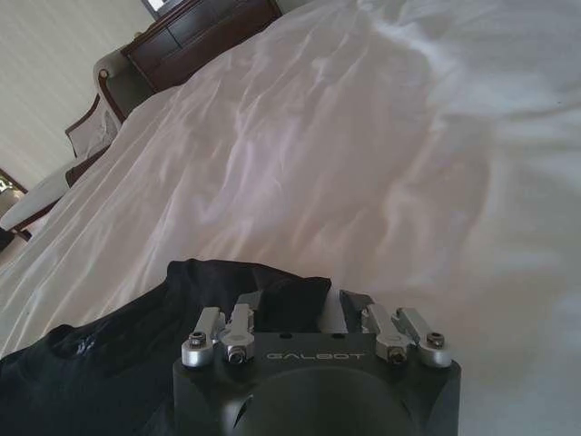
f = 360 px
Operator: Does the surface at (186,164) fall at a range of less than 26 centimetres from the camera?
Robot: no
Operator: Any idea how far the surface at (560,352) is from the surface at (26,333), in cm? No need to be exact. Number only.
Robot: 54
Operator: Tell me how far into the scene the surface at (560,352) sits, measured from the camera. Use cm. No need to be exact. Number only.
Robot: 15
